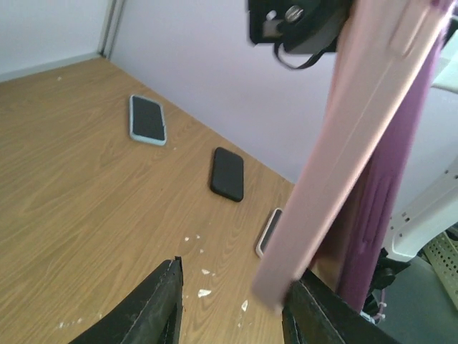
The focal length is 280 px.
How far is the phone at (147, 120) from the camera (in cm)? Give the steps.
True span ≈ 7.9 cm
Edge pixels: (129, 120), (164, 120)
Span in the image = 164 - 129 = 35 px
Distance = focal length · true span / span in the image = 280 · 7.9 / 35 = 63.2 cm
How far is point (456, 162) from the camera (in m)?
0.390
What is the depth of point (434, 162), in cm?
69.6
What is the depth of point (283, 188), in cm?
71.8
